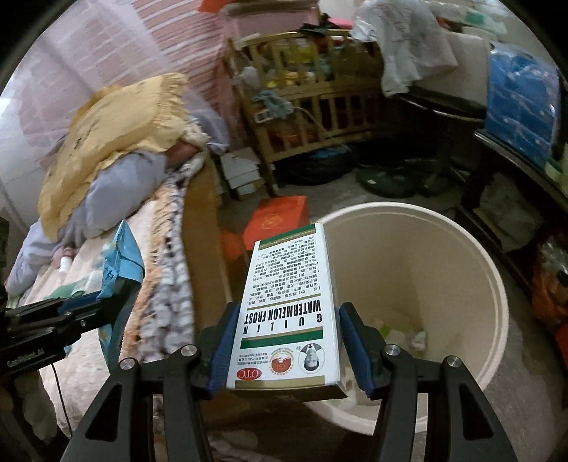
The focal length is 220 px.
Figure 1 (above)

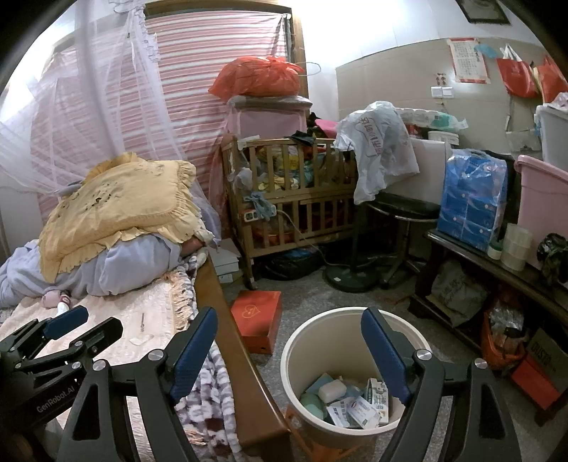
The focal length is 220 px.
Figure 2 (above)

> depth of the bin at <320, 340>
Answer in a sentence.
From the lens, the bin at <320, 340> is about 415 millimetres away.
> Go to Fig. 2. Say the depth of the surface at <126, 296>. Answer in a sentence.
The camera sees the surface at <126, 296> at a depth of 490 millimetres.
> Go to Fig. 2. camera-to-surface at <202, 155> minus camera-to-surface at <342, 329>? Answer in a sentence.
Compared with the surface at <342, 329>, the surface at <202, 155> is farther from the lens by 1045 millimetres.
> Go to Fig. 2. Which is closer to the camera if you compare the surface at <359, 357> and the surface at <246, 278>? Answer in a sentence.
Between the surface at <246, 278> and the surface at <359, 357>, the nearer to the camera turns out to be the surface at <359, 357>.
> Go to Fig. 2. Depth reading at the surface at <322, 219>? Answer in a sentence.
The distance between the lens and the surface at <322, 219> is 1298 millimetres.
